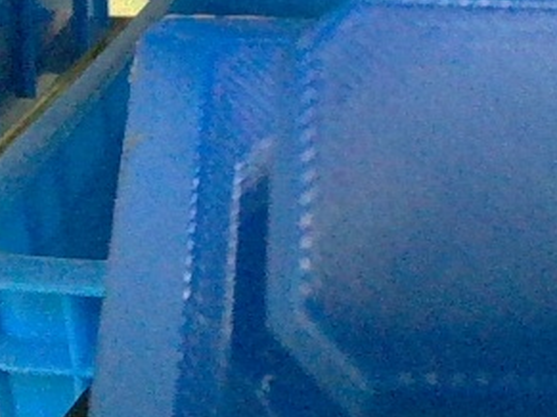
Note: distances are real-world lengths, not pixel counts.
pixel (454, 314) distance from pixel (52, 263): 155 mm
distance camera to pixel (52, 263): 198 mm
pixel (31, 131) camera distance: 292 mm
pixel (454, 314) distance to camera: 61 mm
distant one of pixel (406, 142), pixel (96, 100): pixel (96, 100)
